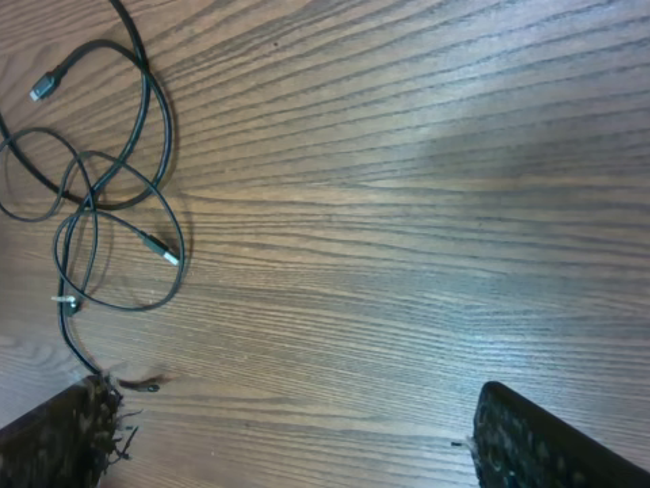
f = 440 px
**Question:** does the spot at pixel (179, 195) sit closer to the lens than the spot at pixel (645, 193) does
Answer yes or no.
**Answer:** No

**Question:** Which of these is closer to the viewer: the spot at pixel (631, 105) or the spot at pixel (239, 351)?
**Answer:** The spot at pixel (631, 105) is closer to the camera.

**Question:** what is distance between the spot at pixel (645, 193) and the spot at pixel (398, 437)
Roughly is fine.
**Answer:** It's about 8 in.

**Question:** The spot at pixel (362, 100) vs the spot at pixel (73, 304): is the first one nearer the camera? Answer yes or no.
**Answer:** Yes

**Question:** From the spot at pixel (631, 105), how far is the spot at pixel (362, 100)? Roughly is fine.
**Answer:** 5 in

